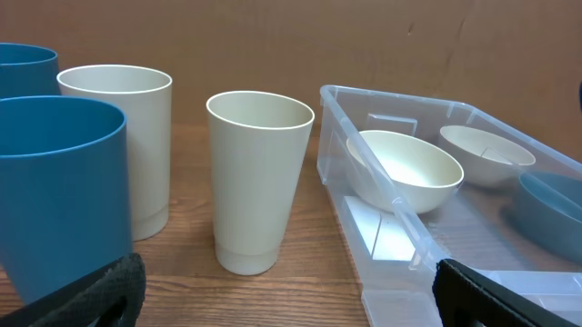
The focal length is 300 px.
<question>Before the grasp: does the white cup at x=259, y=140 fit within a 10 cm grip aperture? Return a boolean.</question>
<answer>true</answer>
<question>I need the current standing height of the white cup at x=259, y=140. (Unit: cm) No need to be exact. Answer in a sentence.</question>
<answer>I'd say 17 cm.</answer>
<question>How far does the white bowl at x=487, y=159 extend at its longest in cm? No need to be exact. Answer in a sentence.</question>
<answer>It's 14 cm long.</answer>
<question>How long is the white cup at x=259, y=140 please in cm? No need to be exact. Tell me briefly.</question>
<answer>Best guess, 18 cm.</answer>
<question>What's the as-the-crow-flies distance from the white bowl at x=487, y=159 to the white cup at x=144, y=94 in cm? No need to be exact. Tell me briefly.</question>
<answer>47 cm</answer>
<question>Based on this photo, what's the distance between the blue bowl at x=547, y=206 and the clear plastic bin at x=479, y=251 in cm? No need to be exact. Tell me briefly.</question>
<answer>Roughly 10 cm.</answer>
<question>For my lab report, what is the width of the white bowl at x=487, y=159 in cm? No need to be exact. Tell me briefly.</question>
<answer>About 8 cm.</answer>
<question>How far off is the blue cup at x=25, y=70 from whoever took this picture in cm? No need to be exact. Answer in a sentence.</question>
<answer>That's 28 cm.</answer>
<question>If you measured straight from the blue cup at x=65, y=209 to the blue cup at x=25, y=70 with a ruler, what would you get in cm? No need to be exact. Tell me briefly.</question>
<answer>approx 20 cm</answer>
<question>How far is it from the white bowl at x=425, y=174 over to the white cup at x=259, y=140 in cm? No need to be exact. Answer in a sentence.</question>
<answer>The distance is about 35 cm.</answer>
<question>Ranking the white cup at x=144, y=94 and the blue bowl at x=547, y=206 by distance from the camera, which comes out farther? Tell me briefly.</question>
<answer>Looks like the blue bowl.</answer>
